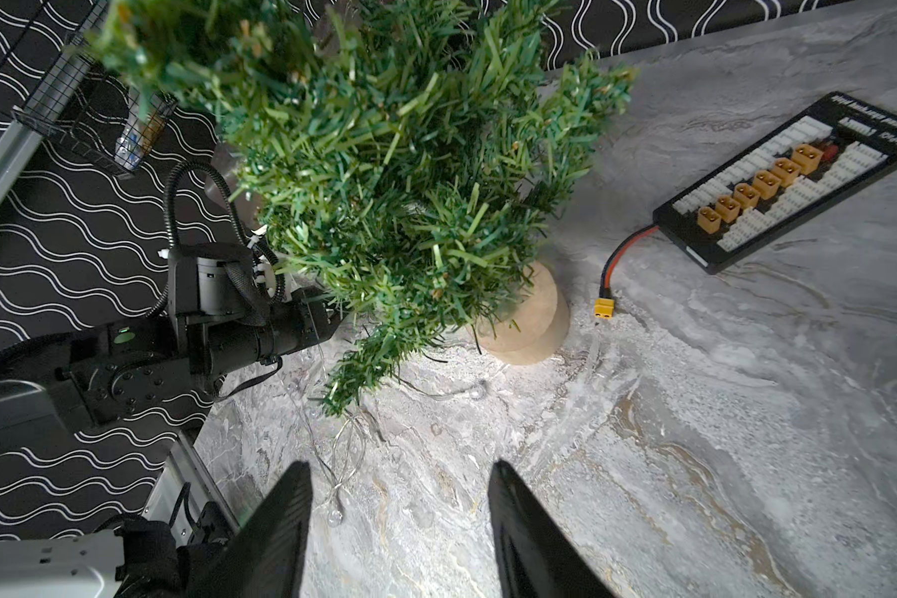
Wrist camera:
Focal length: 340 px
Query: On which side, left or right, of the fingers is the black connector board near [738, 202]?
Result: Right.
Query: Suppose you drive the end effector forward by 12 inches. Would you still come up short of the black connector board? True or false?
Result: False.
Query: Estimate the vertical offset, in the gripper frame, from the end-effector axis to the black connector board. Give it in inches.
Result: 1.1 inches up.
